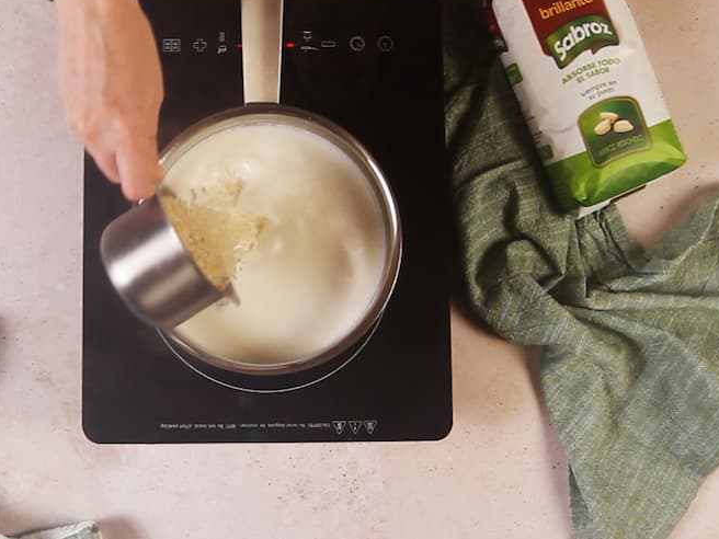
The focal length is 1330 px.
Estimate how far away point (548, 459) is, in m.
1.05
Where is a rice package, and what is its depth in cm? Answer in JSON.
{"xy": [582, 79], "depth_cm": 98.6}
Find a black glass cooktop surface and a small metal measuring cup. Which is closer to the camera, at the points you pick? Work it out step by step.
Black glass cooktop surface: pixel (401, 134), depth: about 103.0 cm
Small metal measuring cup: pixel (155, 266), depth: about 84.8 cm
Comparison: 84.8 < 103.0
Closer: small metal measuring cup
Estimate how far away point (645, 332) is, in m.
1.03
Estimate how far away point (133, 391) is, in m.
1.01
